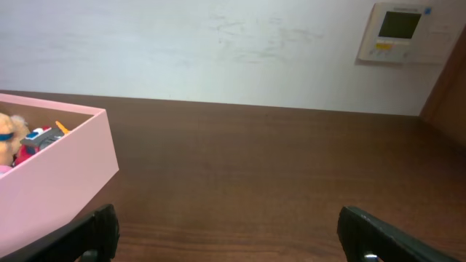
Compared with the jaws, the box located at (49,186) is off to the left.
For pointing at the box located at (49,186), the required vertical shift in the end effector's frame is down.
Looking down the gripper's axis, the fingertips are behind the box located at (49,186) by 12.1 cm.
